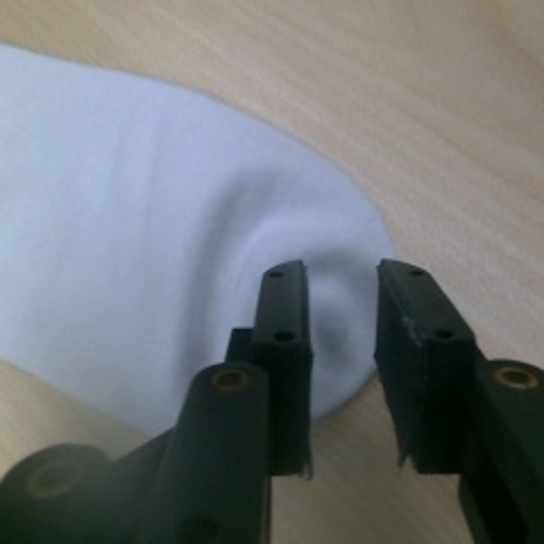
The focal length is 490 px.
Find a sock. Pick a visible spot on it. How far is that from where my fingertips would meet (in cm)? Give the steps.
Where the fingertips would meet: pixel (337, 300), depth ≈ 11.2 cm
Sock: pixel (64, 209), depth ≈ 13.3 cm
Ahead = object depth - fingertip depth = 13.3 - 11.2 = 2.1 cm
Right of the fingertips ≈ -7.2 cm
Down from the fingertips ≈ -2.3 cm
Distance = sqrt(ahead^2 + right^2 + down^2) = sqrt(2.1^2 + (-7.2)^2 + (-2.3)^2) = 7.8 cm
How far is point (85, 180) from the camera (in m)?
0.13
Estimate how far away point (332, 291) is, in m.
0.10
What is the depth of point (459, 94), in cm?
12.4
